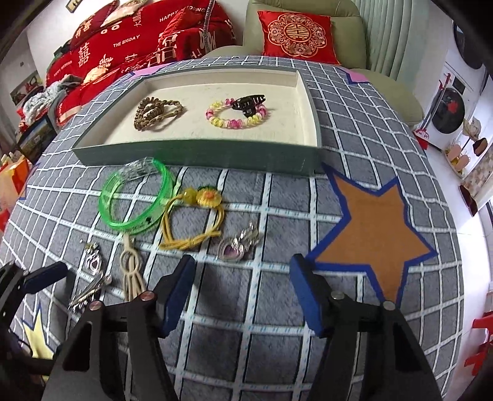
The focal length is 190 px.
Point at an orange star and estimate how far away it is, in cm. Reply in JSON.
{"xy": [373, 237], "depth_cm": 12.9}
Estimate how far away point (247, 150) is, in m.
0.14
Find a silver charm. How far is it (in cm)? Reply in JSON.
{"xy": [231, 250], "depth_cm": 12.8}
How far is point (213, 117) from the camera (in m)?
0.20
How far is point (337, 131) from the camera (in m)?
0.20
